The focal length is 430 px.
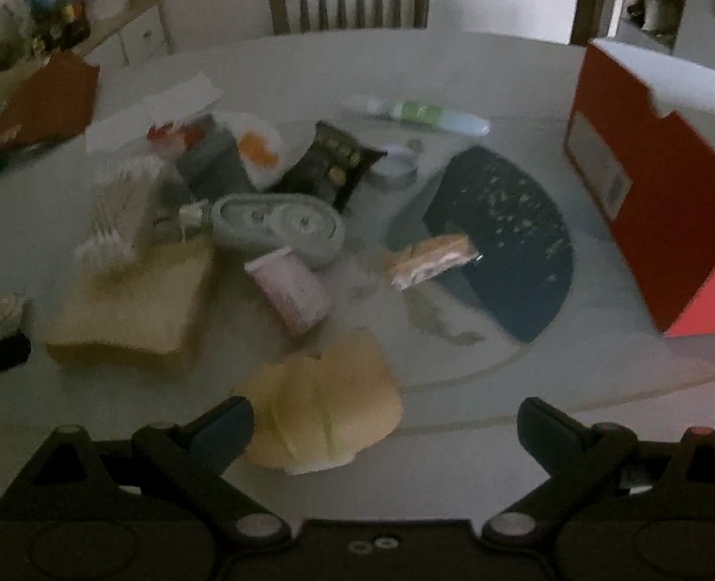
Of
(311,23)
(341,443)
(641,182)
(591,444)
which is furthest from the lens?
(311,23)

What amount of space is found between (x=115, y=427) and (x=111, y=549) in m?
0.180

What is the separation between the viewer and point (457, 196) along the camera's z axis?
293mm

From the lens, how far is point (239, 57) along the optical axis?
50.5 cm

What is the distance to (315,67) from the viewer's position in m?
0.456

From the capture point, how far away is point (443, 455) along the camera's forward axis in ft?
0.591

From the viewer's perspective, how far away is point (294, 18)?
1.051 m

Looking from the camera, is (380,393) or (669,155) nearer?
(380,393)

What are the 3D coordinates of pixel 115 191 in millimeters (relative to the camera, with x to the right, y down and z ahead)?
(-148, -61, 229)

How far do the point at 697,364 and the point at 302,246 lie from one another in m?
0.245

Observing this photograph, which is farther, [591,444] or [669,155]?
[669,155]

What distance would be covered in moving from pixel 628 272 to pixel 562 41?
1.270m

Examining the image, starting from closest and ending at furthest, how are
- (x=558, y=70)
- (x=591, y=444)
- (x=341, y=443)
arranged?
(x=591, y=444), (x=341, y=443), (x=558, y=70)

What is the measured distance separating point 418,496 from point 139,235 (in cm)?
19.7

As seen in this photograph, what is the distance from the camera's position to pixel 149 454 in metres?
0.076

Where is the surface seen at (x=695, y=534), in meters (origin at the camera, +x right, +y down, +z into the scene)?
(0.049, 0.036, 0.041)

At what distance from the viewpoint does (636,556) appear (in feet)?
0.132

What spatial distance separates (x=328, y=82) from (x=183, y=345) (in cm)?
33.6

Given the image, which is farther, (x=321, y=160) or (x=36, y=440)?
(x=321, y=160)

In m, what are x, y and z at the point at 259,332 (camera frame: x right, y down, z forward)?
(-0.053, 0.022, 0.228)

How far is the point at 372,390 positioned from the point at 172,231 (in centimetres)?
16.6

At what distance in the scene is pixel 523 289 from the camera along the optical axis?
23.7cm

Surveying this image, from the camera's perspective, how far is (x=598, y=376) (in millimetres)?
198
